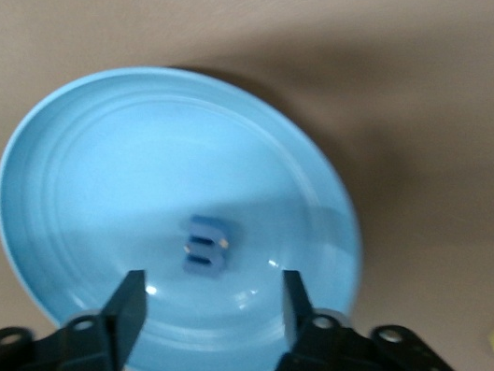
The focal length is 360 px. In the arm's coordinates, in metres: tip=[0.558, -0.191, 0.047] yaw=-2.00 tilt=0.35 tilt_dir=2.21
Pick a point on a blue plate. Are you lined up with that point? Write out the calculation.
Blue plate: pixel (104, 157)
Going straight down, the gripper lands at: (230, 233)
Error right in the picture ≈ -0.071 m
Error up in the picture ≈ 0.041 m
Picture right, in the arm's axes = (cos(yaw), sin(yaw)) = (cos(-2.00), sin(-2.00)) = (-0.416, -0.909)
Picture up, in the arm's axes = (-sin(yaw), cos(yaw)) = (0.909, -0.416)
Move = error right · picture right + error up · picture up = -0.071 · (-0.416, -0.909) + 0.041 · (0.909, -0.416) = (0.067, 0.047) m
New position = tip + move = (0.558, -0.191) + (0.067, 0.047) = (0.625, -0.144) m
Distance to move = √(0.067² + 0.047²) = 0.082 m
Lined up (within 0.02 m)? 0.082 ≥ 0.02, so no
